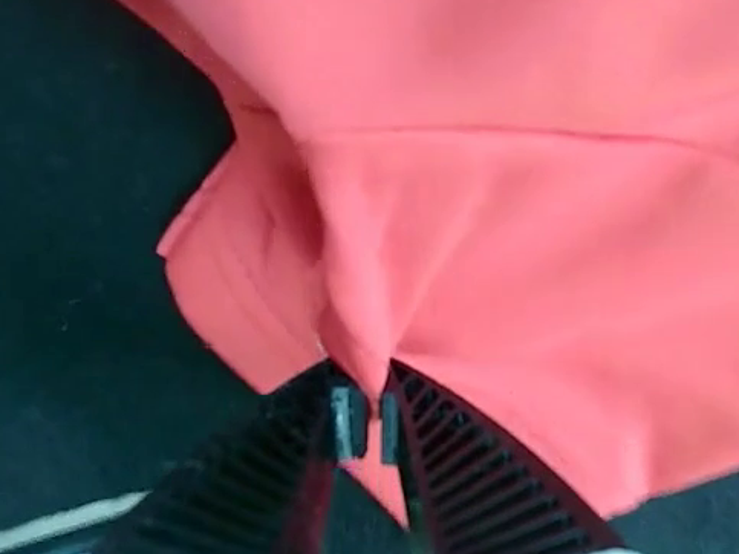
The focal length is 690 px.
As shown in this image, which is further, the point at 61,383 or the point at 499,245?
the point at 61,383

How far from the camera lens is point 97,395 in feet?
0.563

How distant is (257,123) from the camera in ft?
0.431

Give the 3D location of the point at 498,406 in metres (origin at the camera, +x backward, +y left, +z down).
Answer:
(-0.153, -0.028, 0.029)

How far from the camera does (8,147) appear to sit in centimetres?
14.2

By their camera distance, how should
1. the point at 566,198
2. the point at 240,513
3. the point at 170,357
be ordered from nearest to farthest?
the point at 240,513 < the point at 566,198 < the point at 170,357

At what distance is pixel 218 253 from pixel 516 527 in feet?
0.278

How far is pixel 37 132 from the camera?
0.141m

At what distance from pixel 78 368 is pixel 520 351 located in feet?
0.338

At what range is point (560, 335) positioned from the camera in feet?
0.473

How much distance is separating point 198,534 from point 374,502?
98mm

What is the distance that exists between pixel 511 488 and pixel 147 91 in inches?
3.93

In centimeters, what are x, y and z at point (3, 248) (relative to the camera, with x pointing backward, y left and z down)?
(-15.3, 7.8, -0.6)

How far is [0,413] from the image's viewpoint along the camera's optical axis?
0.175 meters

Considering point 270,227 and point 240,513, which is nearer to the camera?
point 240,513

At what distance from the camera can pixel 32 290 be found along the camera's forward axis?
0.517ft

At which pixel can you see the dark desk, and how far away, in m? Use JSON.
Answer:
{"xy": [20, 182], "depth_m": 0.146}

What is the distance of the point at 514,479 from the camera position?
0.312ft
